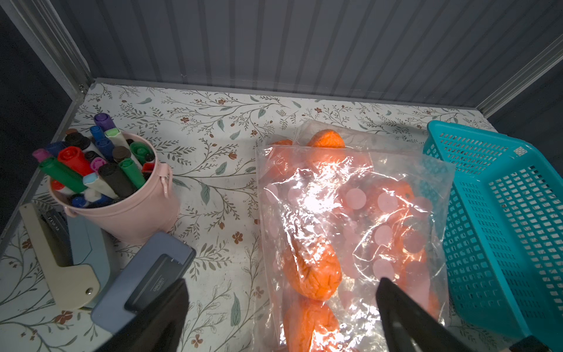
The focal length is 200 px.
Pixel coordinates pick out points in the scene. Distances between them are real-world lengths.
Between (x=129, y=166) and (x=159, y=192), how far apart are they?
6.0cm

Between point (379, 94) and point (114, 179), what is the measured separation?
668 millimetres

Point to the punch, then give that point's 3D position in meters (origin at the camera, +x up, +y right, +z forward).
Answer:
(145, 274), at (-0.107, -0.158, 0.229)

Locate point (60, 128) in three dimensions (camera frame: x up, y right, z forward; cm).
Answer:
(8.0, -39.7, 35.4)

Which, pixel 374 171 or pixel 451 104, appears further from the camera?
pixel 451 104

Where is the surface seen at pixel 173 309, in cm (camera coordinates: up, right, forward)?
(-5.2, -4.5, 8.2)

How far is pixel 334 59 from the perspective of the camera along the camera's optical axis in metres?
0.495

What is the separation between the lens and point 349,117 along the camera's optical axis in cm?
51.8

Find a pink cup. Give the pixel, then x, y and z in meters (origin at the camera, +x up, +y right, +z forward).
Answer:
(130, 213), at (-0.038, -0.163, 0.212)

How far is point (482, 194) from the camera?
0.464 m

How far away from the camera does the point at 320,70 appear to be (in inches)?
20.18

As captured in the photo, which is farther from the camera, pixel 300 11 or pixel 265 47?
pixel 265 47

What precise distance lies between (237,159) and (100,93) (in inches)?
11.99

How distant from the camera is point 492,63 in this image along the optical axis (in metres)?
0.575

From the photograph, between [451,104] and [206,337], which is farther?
[451,104]

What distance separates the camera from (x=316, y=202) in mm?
192

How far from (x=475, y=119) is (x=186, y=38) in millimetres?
864

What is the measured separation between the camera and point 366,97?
61.2 centimetres

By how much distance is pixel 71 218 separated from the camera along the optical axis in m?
0.244
